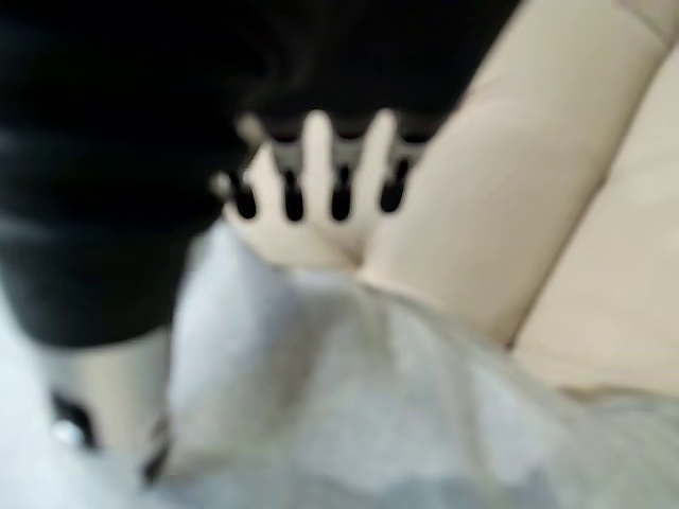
Operator: Report the depth value at the spot at pixel (27, 381). A rough figure will do.
Robot: About 11 cm
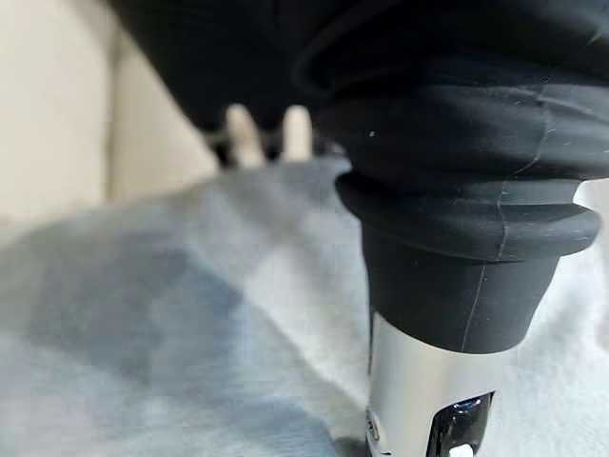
Operator: Report the depth value at the spot at pixel (412, 122). A rough figure will do.
Robot: About 7 cm
